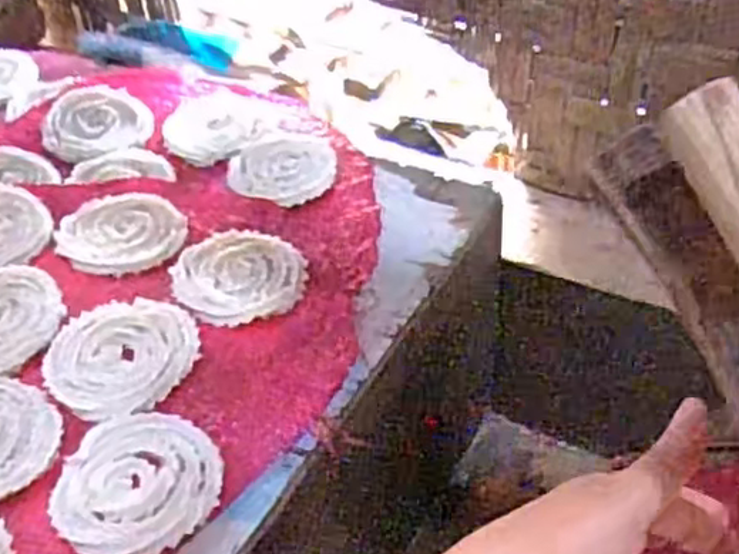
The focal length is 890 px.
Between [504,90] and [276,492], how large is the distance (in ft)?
1.601

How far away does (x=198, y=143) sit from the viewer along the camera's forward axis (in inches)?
26.56

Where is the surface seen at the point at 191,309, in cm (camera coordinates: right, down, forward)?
(-10.4, 1.9, 51.5)

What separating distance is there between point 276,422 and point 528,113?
0.446 metres

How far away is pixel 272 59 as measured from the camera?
3.303ft

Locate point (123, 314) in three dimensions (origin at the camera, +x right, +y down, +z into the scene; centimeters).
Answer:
(-14.2, 2.2, 50.9)

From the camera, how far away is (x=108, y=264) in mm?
555

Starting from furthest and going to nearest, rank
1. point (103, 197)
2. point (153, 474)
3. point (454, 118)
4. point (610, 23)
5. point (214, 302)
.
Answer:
point (454, 118)
point (610, 23)
point (103, 197)
point (214, 302)
point (153, 474)

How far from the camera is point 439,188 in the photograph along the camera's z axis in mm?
625

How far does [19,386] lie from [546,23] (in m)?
0.513

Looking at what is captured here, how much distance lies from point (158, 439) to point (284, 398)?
70mm

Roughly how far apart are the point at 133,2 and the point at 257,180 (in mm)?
511

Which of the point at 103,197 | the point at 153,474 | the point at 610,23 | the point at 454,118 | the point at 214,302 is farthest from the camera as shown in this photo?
the point at 454,118

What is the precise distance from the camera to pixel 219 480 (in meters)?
0.443

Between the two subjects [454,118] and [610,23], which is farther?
[454,118]

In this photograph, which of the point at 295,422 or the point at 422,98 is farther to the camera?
the point at 422,98

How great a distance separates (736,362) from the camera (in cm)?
28.0

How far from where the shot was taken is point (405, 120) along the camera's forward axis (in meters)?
0.944

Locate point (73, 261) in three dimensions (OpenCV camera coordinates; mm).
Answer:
(-185, -9, 556)

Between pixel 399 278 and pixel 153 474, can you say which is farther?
pixel 399 278

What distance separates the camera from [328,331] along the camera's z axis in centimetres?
51.8

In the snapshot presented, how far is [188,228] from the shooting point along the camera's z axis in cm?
58.7

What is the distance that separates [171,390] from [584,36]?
46.2cm
